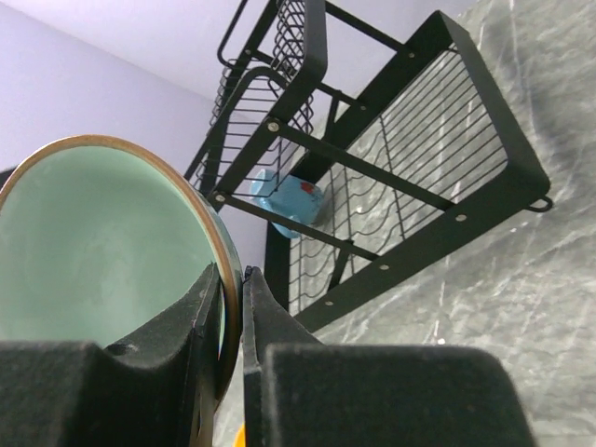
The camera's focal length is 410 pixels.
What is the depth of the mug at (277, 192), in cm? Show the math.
Real span: about 12.0 cm
Endpoints: (251, 182), (319, 208)
Span in the image = sqrt((319 - 251)^2 + (208 - 182)^2) = 73 px
Depth = focal length * real span / span in the image = 410 * 12.0 / 73 = 67.4 cm
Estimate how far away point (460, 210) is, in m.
0.344
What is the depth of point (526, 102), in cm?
39.6
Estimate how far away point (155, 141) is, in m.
0.918
